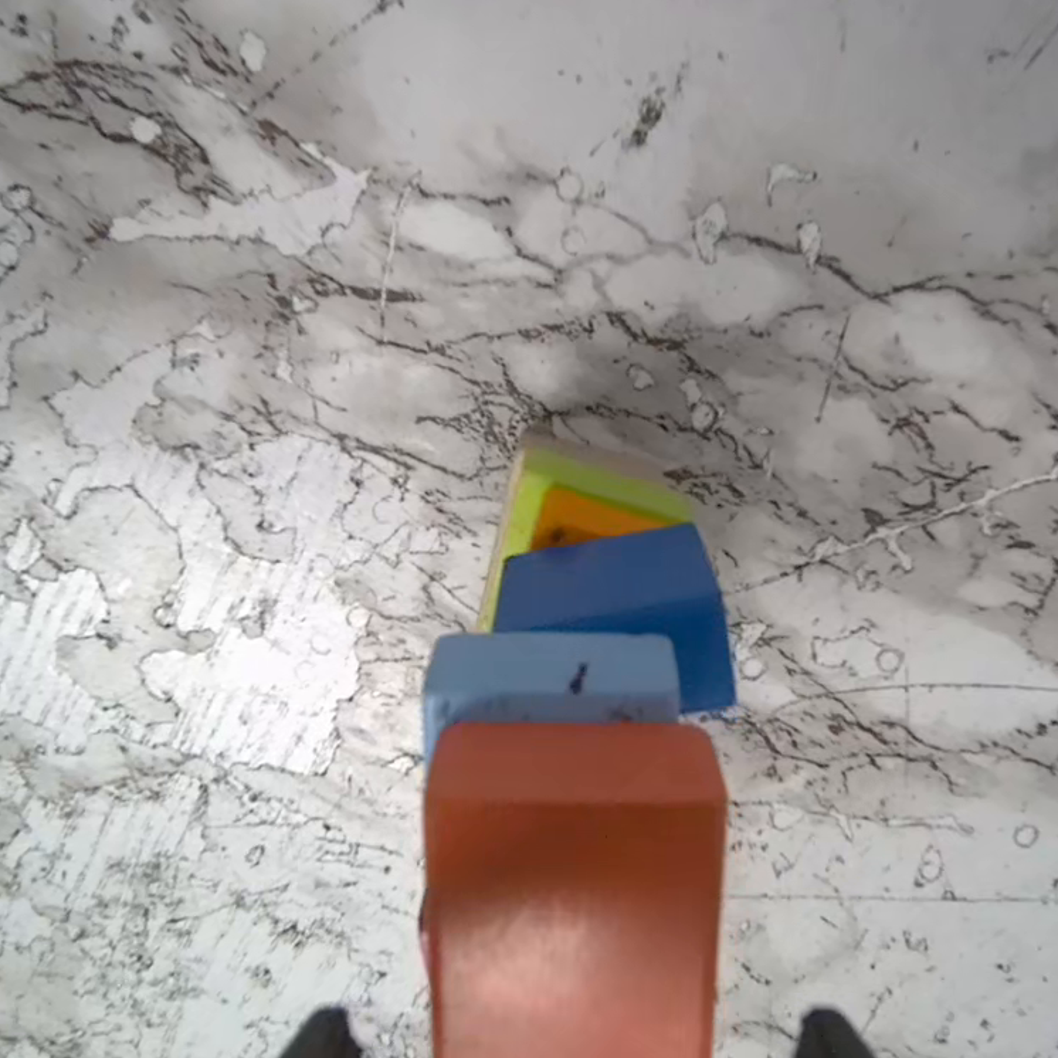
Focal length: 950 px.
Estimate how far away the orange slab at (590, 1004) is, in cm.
9.8
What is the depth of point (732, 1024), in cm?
22.9
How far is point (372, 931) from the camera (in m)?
0.220
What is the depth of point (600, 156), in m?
0.173
